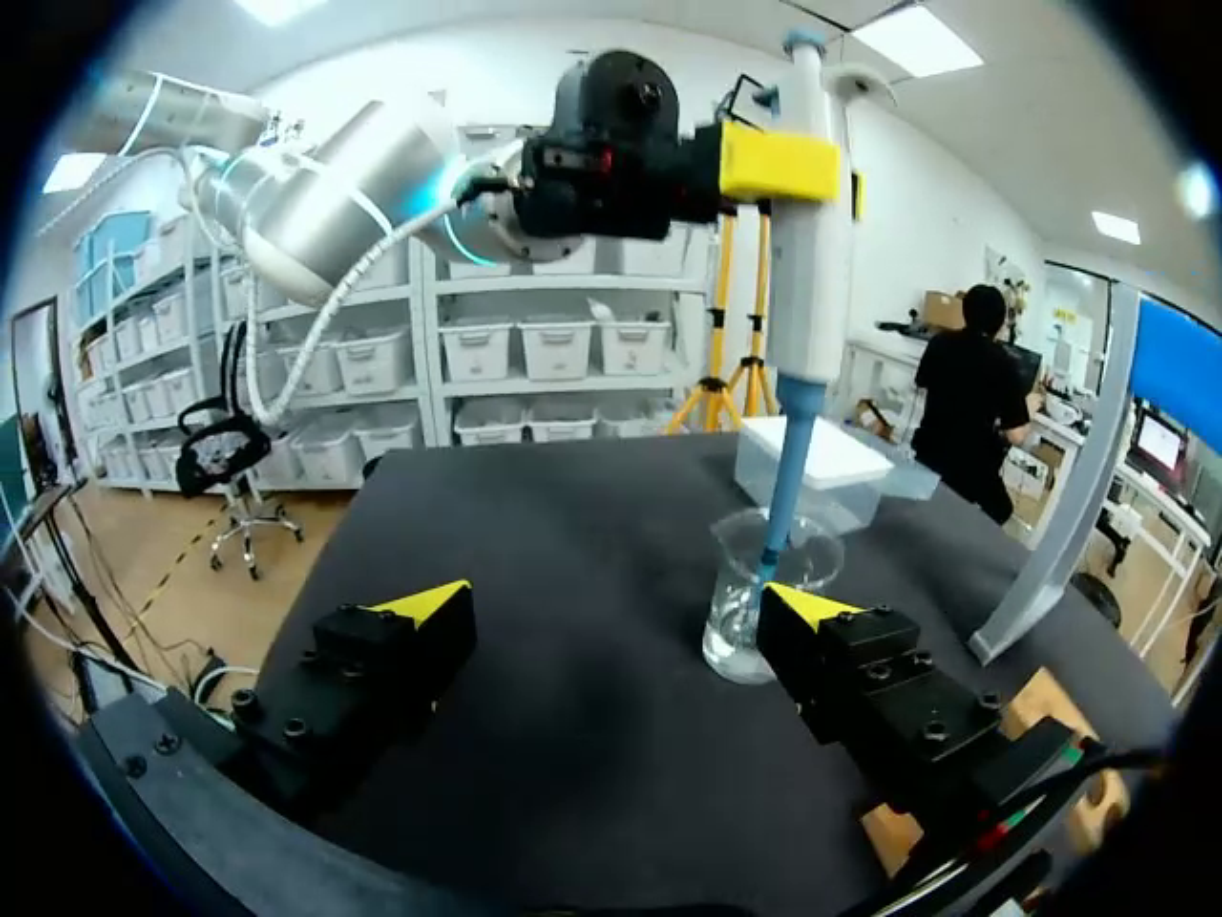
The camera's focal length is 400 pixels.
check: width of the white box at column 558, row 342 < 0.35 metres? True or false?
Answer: true
